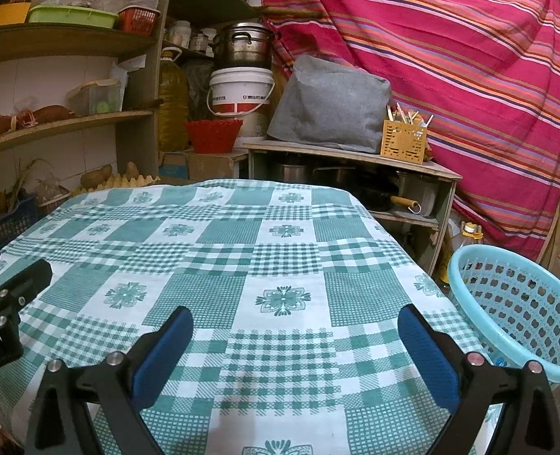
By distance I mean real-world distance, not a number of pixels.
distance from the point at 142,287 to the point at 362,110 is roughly 84.2 cm
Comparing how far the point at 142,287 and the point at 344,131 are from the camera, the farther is the point at 344,131.
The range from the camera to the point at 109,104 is 62.9 cm.
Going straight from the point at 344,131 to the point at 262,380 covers 85.8 cm.
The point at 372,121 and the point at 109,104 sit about 91.7 cm from each other.
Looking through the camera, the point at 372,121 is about 77.8 cm away.
